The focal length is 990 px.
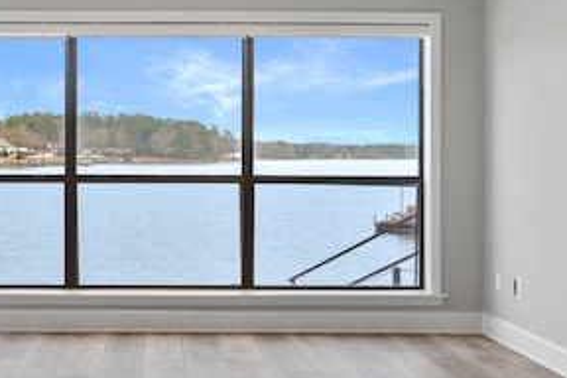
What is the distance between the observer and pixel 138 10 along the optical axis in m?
6.56

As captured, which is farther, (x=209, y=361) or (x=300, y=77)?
(x=300, y=77)

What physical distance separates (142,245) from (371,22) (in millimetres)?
2183

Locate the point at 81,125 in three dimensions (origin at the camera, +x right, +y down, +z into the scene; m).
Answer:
(-1.41, -0.45, 6.78)

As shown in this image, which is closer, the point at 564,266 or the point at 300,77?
the point at 564,266

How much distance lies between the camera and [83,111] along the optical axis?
6.77 m

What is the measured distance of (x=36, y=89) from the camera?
678 centimetres

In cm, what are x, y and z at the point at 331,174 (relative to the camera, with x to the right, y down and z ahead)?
(33, -10, 700)

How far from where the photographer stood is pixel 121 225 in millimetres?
6773

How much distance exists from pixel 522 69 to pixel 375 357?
6.44ft

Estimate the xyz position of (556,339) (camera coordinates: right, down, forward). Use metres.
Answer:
(1.50, 0.83, 5.72)

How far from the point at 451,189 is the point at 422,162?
29 centimetres

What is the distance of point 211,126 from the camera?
6.95 meters

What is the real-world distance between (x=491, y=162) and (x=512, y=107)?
514 mm

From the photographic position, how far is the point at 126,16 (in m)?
6.56

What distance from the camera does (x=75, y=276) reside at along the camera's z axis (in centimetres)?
671

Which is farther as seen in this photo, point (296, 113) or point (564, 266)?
point (296, 113)

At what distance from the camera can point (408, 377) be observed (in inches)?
214

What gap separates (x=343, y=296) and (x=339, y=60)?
1.66 m

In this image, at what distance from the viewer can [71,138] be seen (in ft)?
22.0

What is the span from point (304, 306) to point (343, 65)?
5.66ft
